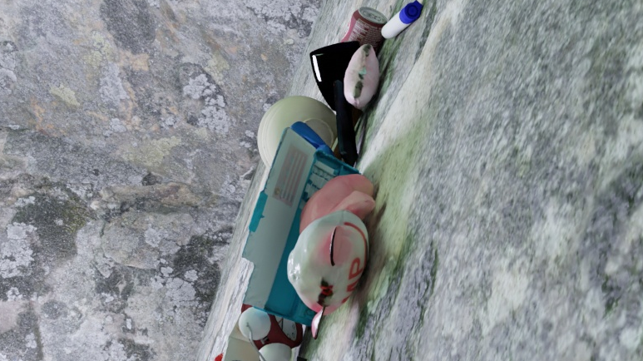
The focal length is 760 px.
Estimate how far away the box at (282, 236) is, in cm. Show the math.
Endpoints: (306, 124), (248, 304)
True size ≈ 24.7 cm
Size in pixels = sqrt((306 - 248)^2 + (304 - 124)^2) = 189 px
Distance = focal length * true size / size in pixels = 760 * 24.7 / 189 = 99.3 cm
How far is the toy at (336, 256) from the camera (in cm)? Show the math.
Endpoints: (360, 174), (313, 337)
True size ≈ 19.7 cm
Size in pixels = sqrt((360 - 313)^2 + (337 - 174)^2) = 170 px
Distance = focal length * true size / size in pixels = 760 * 19.7 / 170 = 88.1 cm
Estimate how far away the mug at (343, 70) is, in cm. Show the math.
Endpoints: (312, 70), (380, 70)
True size ≈ 11.1 cm
Size in pixels = 380 - 312 = 68 px
Distance = focal length * true size / size in pixels = 760 * 11.1 / 68 = 124.1 cm
